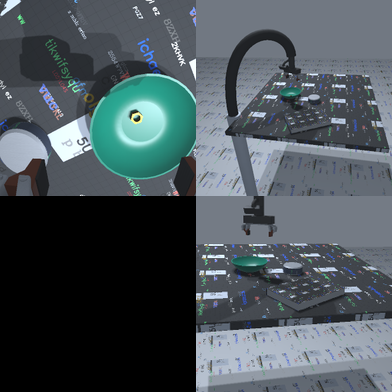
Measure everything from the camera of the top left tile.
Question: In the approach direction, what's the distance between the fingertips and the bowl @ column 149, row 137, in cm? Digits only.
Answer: 15.0

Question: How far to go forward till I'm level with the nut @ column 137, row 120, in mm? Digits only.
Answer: 149

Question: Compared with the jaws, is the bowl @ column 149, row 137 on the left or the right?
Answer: right

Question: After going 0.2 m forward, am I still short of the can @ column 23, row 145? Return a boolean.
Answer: false

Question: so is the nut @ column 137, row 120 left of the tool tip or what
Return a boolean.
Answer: false

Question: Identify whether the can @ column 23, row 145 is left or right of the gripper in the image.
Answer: left

